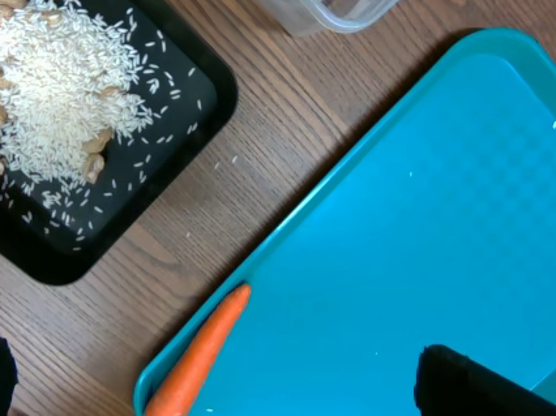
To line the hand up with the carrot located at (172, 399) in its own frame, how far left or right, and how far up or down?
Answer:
left by 33 millimeters and down by 198 millimeters
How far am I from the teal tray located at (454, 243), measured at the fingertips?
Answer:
312 millimeters
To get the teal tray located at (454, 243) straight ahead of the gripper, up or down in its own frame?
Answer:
down
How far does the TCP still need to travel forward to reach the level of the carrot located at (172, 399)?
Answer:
154 millimeters
